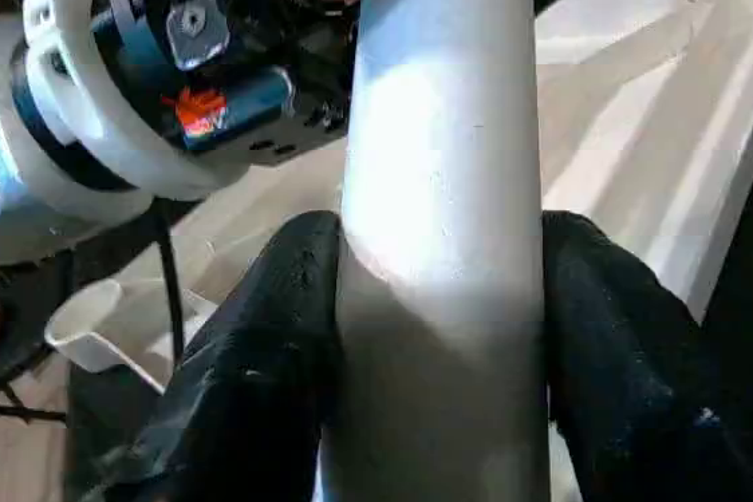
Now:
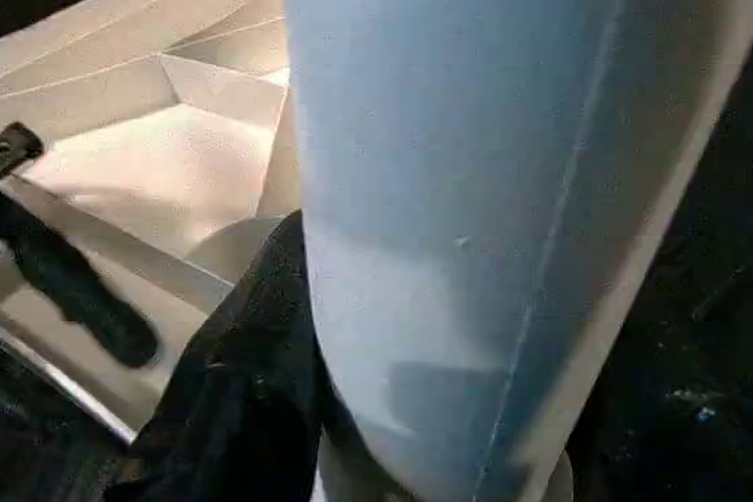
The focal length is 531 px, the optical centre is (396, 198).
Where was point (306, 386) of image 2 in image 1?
on the gripper
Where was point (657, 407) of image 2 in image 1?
on the gripper
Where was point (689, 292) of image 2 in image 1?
out of view
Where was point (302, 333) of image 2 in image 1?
on the gripper
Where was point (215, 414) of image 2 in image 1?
on the gripper
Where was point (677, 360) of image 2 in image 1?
on the gripper
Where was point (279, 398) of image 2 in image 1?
on the gripper
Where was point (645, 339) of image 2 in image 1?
on the gripper
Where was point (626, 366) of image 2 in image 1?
on the gripper
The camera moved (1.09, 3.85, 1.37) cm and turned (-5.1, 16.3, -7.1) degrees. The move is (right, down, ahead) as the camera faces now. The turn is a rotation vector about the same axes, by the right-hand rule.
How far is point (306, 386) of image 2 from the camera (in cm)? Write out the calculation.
In image 1: it moves with the camera, so can't triangulate
Depth ≈ 6.6 cm
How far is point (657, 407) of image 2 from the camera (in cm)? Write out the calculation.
In image 1: it moves with the camera, so can't triangulate
Depth ≈ 6.4 cm
